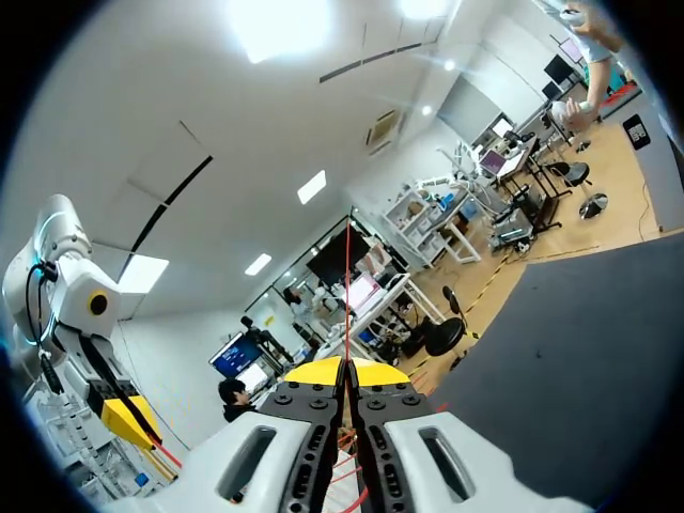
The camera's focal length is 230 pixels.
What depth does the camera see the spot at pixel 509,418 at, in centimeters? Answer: 21.6
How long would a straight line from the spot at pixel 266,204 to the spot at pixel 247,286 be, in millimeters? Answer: 2778
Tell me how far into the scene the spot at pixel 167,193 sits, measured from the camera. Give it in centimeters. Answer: 141.2
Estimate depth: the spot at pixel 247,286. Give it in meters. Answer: 5.050
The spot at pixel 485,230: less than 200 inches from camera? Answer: Yes
